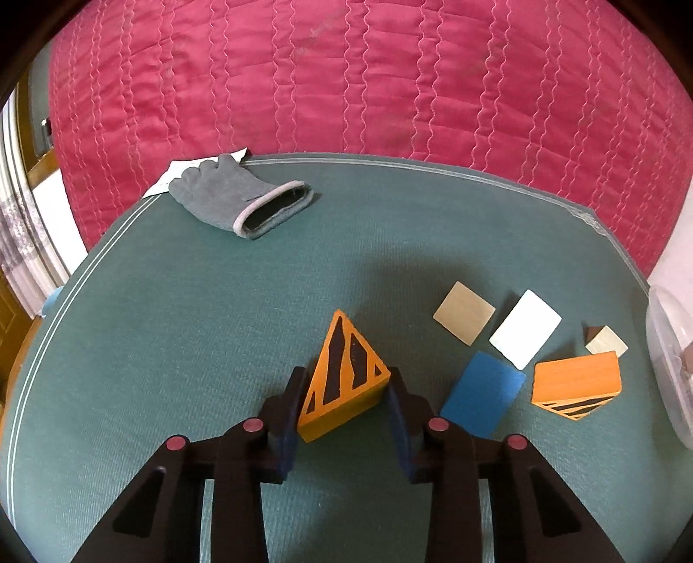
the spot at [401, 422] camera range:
3.2 inches
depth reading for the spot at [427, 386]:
5.1 inches
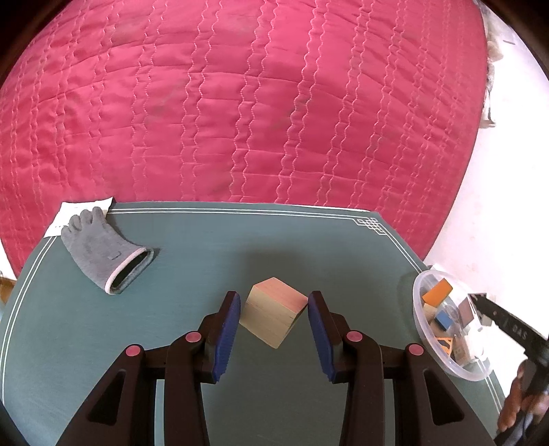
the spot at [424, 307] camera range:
9.9 inches
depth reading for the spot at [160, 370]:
2.4 inches
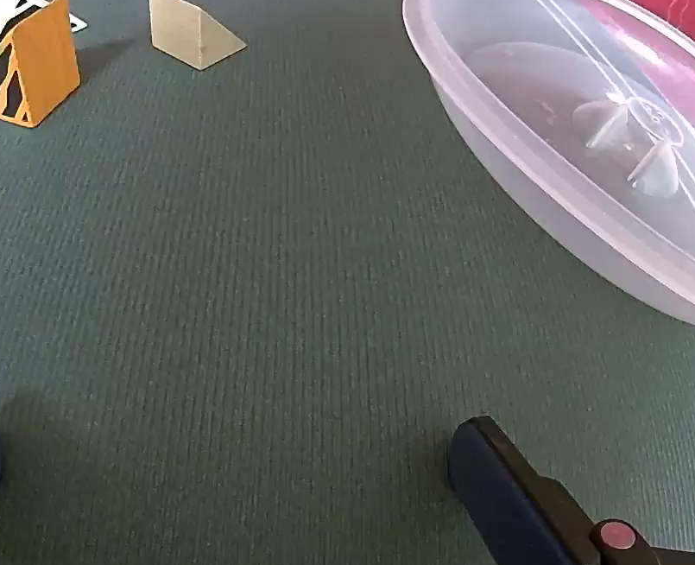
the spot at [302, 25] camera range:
8.8 inches
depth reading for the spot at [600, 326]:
5.9 inches
